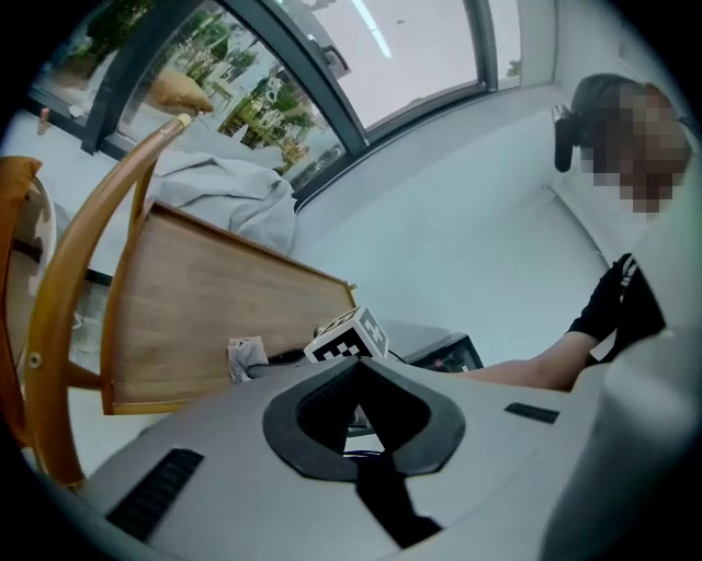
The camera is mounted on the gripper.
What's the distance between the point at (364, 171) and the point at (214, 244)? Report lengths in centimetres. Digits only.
61.6

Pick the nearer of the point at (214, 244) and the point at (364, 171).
point at (214, 244)

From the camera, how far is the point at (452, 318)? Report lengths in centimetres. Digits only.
119.3

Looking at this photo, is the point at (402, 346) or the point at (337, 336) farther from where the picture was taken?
point at (402, 346)

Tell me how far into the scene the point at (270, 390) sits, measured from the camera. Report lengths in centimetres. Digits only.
6.3

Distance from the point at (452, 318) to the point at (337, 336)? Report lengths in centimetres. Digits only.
133.6

